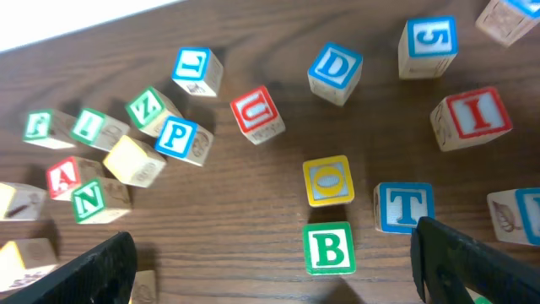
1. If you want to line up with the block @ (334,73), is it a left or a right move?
right
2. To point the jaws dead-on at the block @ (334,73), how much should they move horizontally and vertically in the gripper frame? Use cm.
4.7 centimetres to the right and 4.0 centimetres up
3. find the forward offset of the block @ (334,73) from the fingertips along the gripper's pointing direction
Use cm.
about 13.0 centimetres
